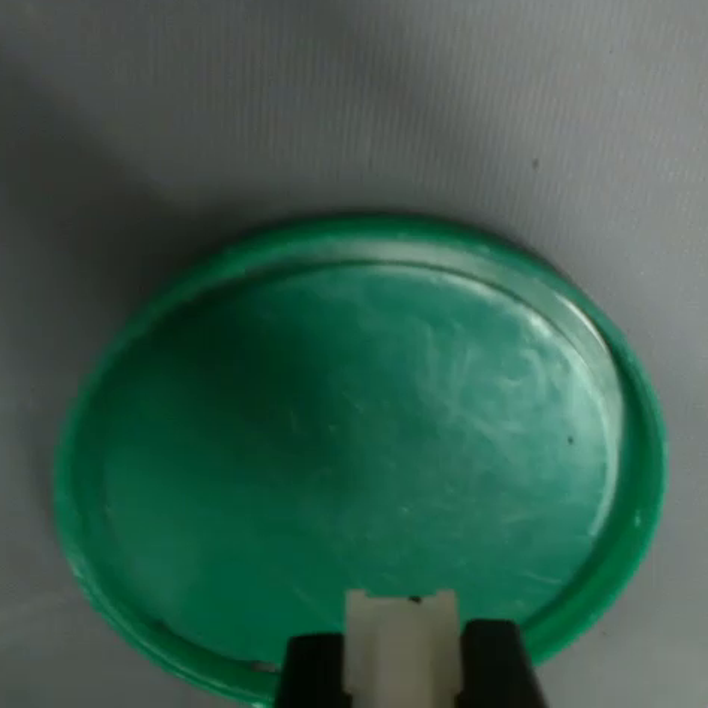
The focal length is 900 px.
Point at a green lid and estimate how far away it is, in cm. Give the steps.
Location: (375, 402)
Edge pixels: (56, 496), (656, 404)
Span in the image = √((656 − 56)² + (496 − 404)²) = 607 px
Actual span ≈ 8.7 cm
Distance = focal length × actual span / span in the image = 900 × 8.7 / 607 = 12.9 cm
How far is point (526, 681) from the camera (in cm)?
9.6
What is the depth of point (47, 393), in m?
0.129
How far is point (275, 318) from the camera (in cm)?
12.2
